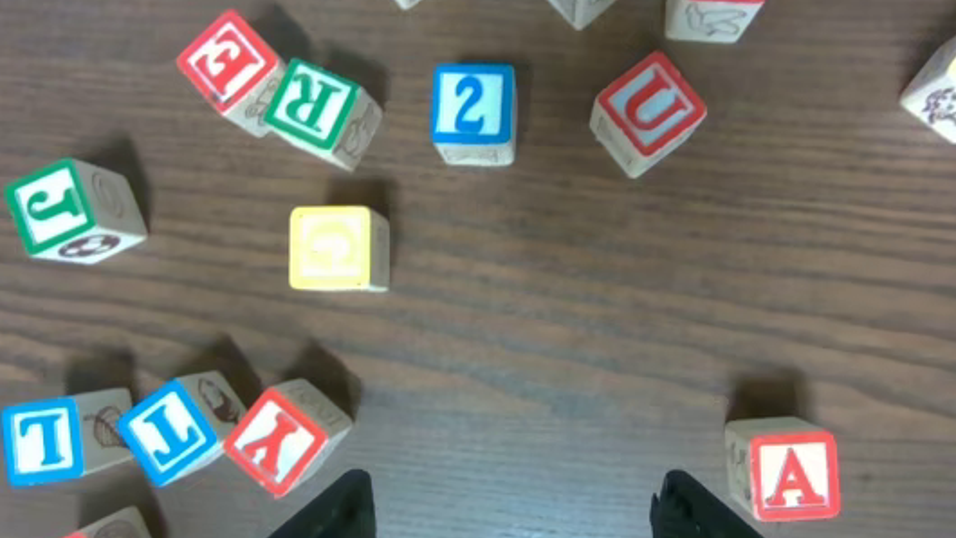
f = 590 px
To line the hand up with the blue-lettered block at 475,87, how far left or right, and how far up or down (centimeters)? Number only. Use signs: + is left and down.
+1.2, -4.7
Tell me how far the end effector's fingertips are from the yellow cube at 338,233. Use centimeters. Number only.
14.7
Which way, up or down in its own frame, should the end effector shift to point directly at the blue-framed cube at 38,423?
down
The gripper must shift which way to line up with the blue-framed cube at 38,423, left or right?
left
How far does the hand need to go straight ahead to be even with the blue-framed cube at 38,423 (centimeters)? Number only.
10.5
